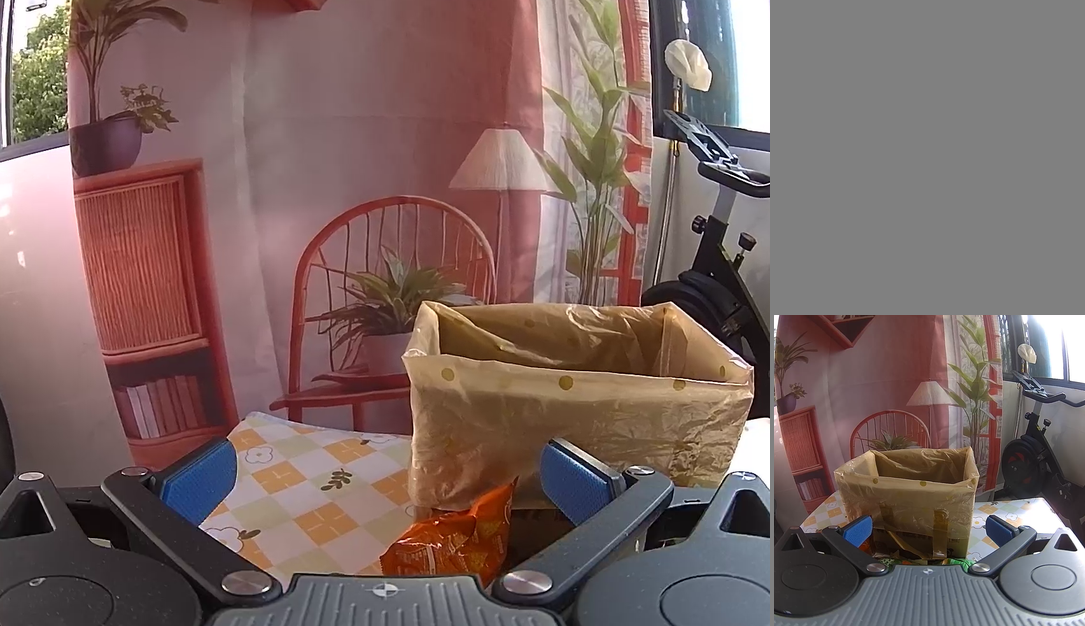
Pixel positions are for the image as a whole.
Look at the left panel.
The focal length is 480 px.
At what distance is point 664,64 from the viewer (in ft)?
4.78

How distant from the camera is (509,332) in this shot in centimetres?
54.9

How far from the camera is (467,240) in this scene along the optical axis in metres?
0.94

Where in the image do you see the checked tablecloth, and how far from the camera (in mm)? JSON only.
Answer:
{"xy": [306, 472], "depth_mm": 627}

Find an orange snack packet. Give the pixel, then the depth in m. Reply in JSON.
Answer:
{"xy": [453, 536], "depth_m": 0.334}

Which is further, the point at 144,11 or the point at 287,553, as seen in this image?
the point at 144,11

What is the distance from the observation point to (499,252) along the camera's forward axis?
0.97 metres

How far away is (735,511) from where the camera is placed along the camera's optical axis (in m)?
0.08

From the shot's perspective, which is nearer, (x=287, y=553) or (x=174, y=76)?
(x=287, y=553)

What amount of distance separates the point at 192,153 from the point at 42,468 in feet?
3.45

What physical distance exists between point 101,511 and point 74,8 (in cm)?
87.8

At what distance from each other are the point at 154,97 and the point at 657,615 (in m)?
0.83

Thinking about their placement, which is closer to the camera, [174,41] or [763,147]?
[174,41]

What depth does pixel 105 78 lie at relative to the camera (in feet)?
2.01

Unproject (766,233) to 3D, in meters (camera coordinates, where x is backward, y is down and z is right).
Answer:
(-1.217, -0.283, 1.296)

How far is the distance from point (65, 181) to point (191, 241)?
1.855 feet

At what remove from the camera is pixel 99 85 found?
2.008ft

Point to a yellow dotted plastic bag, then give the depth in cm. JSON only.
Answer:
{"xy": [580, 391], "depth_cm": 32.6}

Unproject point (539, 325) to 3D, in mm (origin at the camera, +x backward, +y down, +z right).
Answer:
(-544, 14, 183)

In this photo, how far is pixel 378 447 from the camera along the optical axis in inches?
27.09
